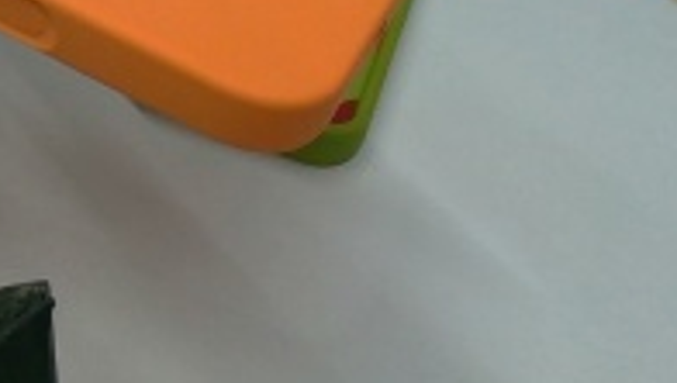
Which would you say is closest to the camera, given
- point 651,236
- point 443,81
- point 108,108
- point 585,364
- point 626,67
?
point 585,364

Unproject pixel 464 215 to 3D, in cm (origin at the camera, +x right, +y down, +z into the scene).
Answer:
(3.9, 0.8, 23.8)

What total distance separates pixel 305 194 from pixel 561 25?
0.559 ft

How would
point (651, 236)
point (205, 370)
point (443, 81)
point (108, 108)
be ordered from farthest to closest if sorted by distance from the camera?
point (443, 81) → point (651, 236) → point (108, 108) → point (205, 370)

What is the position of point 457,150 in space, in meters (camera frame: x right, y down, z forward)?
(0.040, -0.014, 0.260)

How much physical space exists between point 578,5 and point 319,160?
183 millimetres

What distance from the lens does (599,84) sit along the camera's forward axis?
1.024ft

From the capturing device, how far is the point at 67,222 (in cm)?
19.8

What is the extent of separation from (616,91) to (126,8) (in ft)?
0.806

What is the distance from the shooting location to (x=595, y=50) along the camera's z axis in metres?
0.330

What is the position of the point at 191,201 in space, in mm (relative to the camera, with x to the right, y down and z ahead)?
(-42, 3, 214)

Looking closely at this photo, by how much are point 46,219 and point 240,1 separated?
10.3 cm

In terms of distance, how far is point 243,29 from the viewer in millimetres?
119

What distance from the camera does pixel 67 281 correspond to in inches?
7.29

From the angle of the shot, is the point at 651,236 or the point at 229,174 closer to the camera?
the point at 229,174

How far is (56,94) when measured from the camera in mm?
230

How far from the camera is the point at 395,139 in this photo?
0.256 m

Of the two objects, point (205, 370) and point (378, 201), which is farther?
point (378, 201)

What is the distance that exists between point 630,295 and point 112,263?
0.154 metres

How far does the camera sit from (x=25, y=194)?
201mm

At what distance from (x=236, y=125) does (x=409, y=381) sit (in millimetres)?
103

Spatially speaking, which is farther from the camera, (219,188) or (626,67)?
(626,67)

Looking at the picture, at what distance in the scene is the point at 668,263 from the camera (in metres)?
0.247
